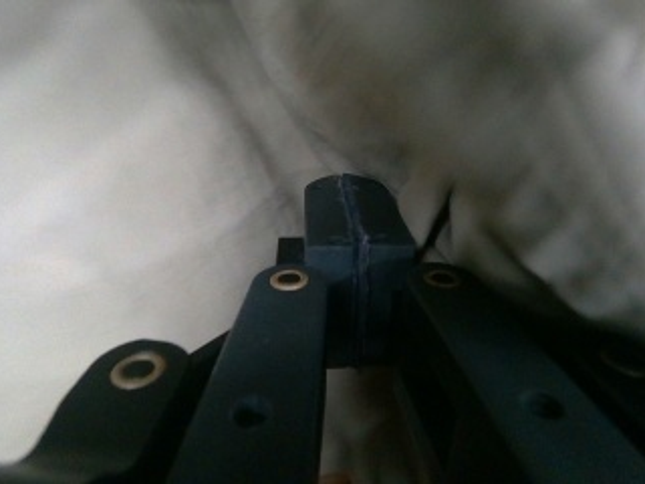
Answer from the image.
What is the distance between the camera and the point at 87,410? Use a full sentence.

Along the camera's viewing axis, the point at 87,410 is 55 millimeters out.

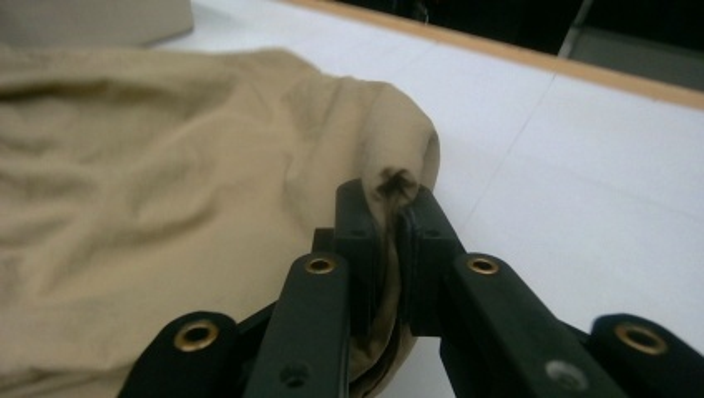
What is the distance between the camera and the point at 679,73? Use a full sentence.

Along the camera's viewing axis, the point at 679,73 is 1253 millimeters out.

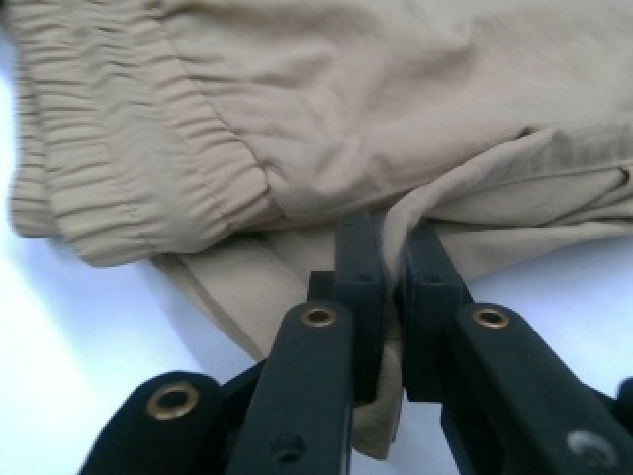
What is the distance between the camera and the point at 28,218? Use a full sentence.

Along the camera's viewing axis, the point at 28,218 is 116 millimeters out.

